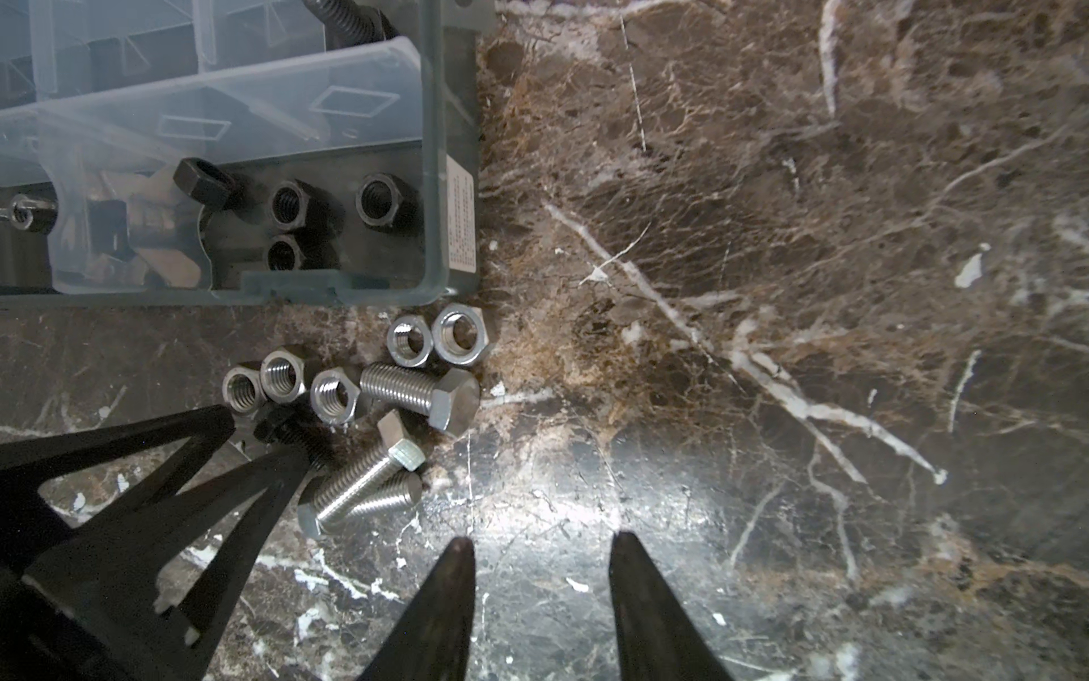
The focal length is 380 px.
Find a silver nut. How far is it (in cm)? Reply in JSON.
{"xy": [459, 356], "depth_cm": 15.8}
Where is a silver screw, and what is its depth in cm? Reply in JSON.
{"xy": [399, 495], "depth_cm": 16.7}
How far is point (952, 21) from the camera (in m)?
0.126
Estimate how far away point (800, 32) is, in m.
0.135
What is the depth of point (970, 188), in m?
0.128
